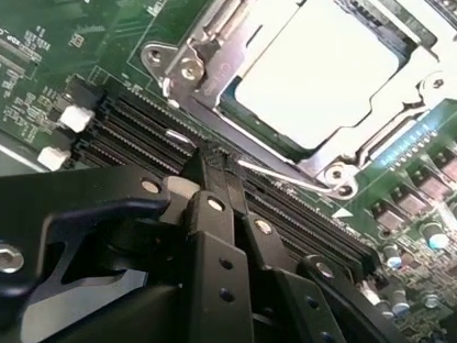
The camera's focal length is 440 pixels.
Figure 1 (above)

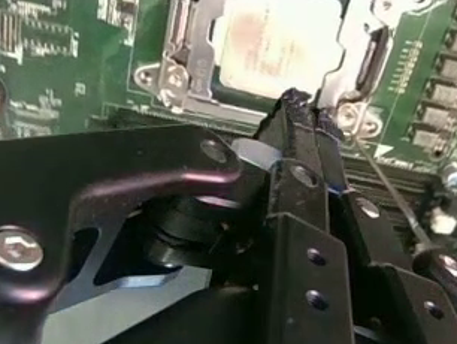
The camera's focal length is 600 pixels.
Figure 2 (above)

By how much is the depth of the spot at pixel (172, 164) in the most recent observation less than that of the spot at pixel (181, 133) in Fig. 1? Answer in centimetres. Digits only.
6.8

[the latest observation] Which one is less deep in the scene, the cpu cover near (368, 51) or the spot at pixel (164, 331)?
spot at pixel (164, 331)

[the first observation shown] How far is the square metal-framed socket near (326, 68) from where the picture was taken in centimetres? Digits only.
15.0

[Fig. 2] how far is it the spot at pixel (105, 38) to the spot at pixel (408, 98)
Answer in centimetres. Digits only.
12.2

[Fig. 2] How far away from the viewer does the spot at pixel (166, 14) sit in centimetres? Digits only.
22.4

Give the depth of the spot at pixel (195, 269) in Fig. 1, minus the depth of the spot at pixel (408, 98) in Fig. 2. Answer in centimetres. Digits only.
-15.1

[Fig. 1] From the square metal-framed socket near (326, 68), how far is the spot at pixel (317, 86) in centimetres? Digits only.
0.7

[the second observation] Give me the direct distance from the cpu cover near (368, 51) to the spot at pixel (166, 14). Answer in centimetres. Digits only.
7.7

